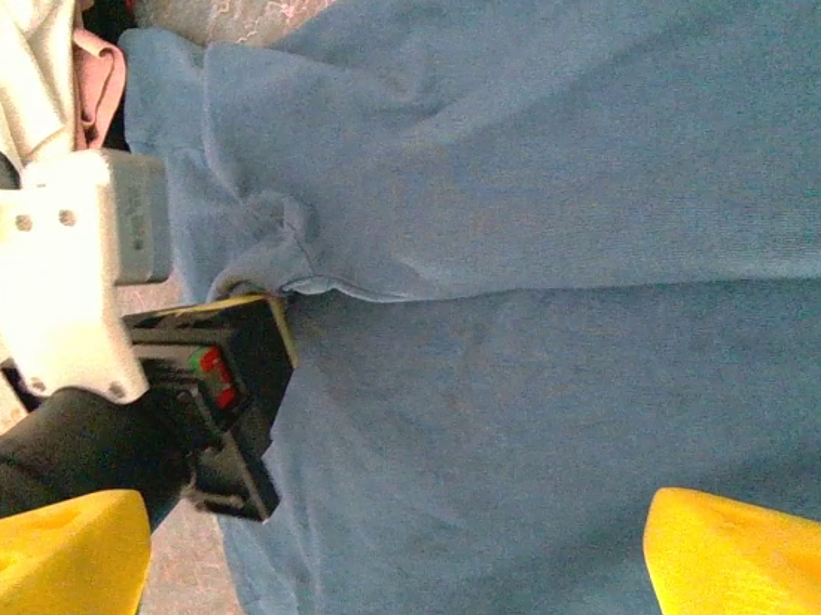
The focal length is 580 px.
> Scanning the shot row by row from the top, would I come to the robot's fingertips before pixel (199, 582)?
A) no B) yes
B
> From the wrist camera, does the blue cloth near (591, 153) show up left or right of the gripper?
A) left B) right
B
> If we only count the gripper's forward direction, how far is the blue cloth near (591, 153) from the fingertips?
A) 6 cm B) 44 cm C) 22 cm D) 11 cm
D
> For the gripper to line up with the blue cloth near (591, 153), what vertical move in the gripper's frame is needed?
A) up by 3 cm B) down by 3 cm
A
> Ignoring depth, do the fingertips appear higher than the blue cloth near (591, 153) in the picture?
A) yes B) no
B
